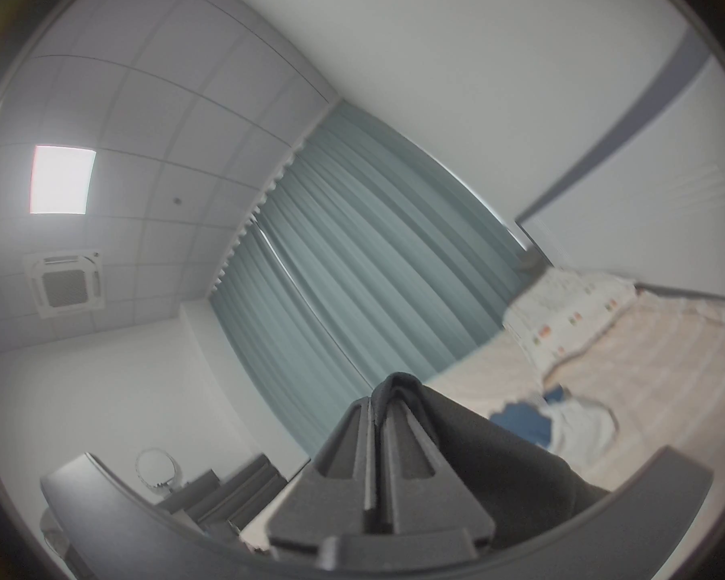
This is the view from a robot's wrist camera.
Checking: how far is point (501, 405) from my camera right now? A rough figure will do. 55 centimeters
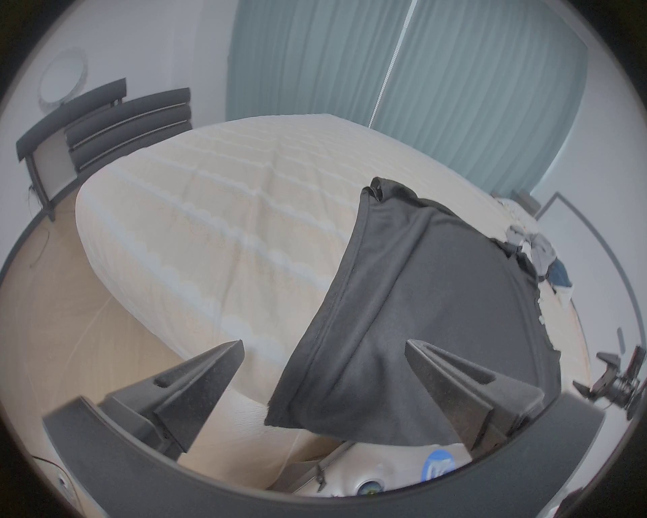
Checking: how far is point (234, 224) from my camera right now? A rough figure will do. 18 centimeters
